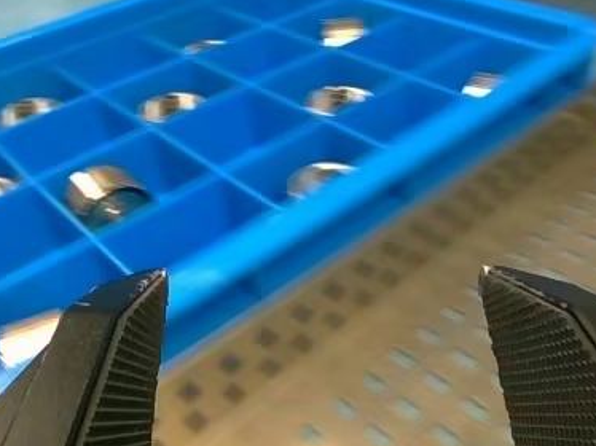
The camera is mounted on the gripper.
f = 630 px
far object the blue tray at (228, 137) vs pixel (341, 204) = the blue tray at (228, 137)
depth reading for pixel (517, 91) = 11 inches
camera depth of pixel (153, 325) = 4 inches
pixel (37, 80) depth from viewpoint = 13 inches
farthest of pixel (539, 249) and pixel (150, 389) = pixel (539, 249)
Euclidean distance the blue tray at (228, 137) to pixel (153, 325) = 9 inches
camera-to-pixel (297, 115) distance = 12 inches
